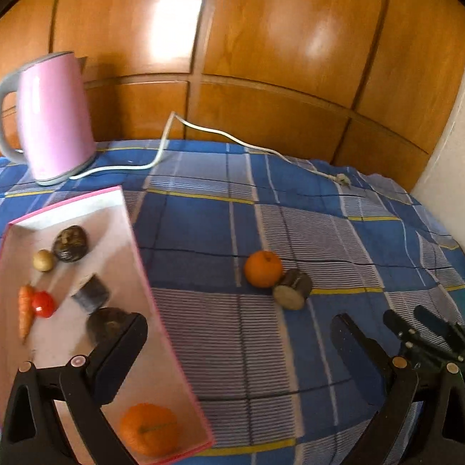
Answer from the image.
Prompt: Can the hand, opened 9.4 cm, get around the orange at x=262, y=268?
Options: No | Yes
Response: Yes

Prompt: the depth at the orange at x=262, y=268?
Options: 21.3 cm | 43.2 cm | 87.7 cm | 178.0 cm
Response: 21.3 cm

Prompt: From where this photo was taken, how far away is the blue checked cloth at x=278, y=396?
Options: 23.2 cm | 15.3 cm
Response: 15.3 cm

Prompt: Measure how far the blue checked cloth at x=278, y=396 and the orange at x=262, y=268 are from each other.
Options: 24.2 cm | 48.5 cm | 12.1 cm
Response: 12.1 cm

